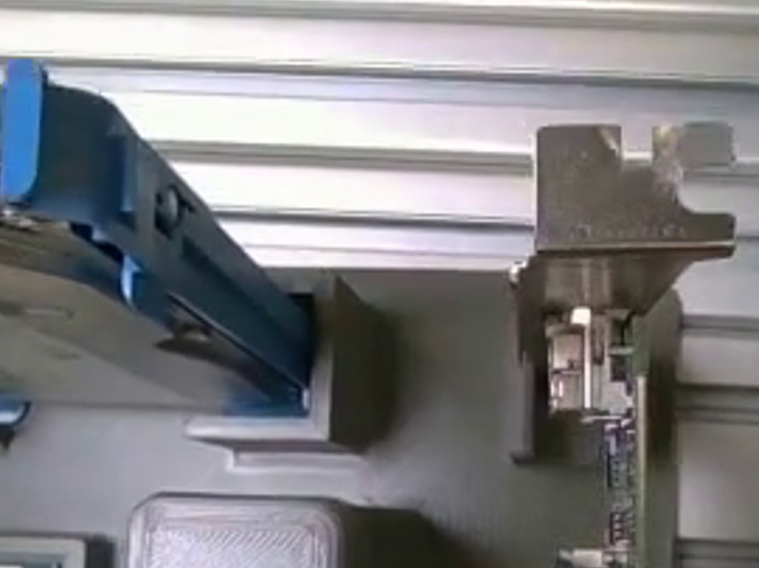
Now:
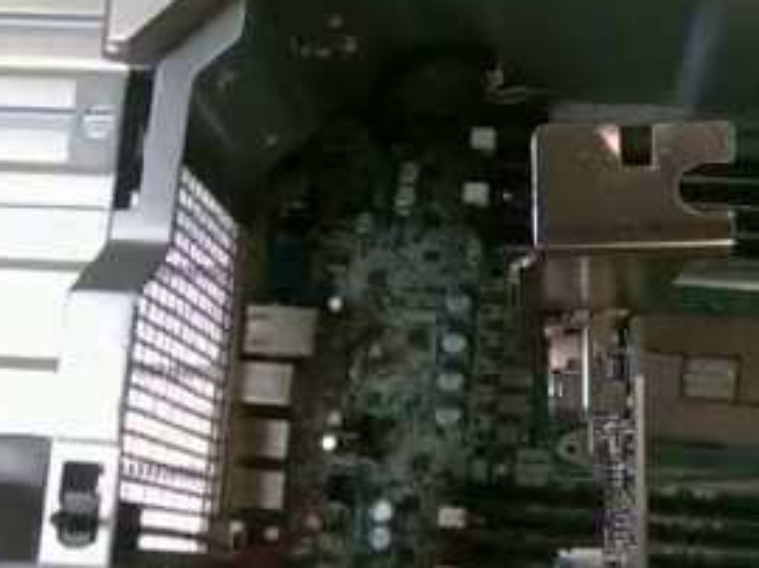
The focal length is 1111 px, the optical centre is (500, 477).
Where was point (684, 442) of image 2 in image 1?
out of view
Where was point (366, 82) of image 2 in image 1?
out of view
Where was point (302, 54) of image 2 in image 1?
out of view
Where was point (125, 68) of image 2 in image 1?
out of view
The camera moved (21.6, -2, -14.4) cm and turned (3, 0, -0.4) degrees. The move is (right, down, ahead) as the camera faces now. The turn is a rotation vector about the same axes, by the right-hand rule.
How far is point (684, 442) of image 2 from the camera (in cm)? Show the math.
Match in image 1: out of view, so can't triangulate
Estimated depth: about 39.4 cm
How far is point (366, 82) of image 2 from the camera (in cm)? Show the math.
Match in image 1: out of view, so can't triangulate
Estimated depth: about 38.1 cm
